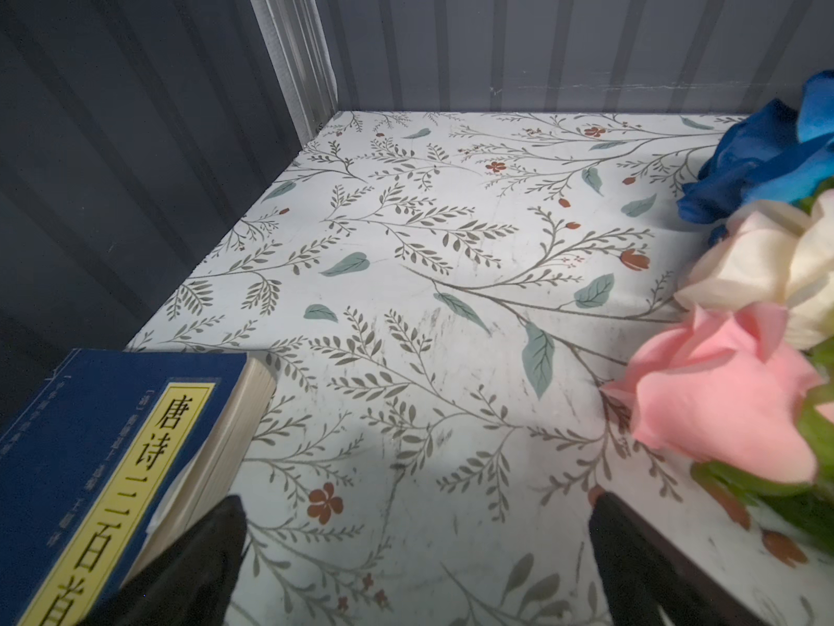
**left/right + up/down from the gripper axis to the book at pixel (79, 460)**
14.7 centimeters left, 3.4 centimeters down.

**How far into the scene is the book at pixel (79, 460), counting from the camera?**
15.3 centimeters.

